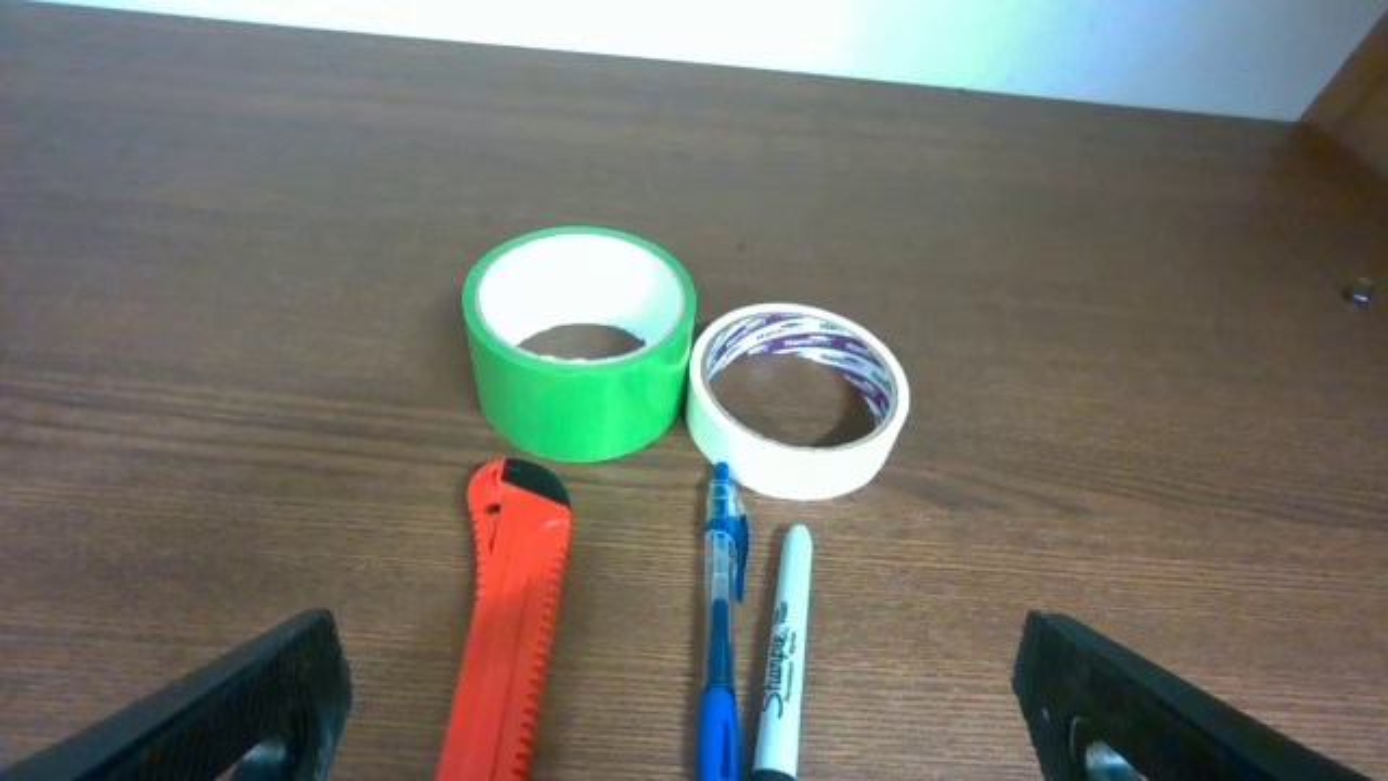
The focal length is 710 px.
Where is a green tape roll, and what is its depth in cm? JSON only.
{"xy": [580, 411], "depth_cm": 25.8}
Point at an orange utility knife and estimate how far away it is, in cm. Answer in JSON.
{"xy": [517, 497], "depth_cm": 24.7}
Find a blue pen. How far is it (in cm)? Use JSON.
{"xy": [725, 530], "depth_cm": 25.5}
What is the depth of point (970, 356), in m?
0.346
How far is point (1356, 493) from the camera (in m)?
0.306
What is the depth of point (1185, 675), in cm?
24.0
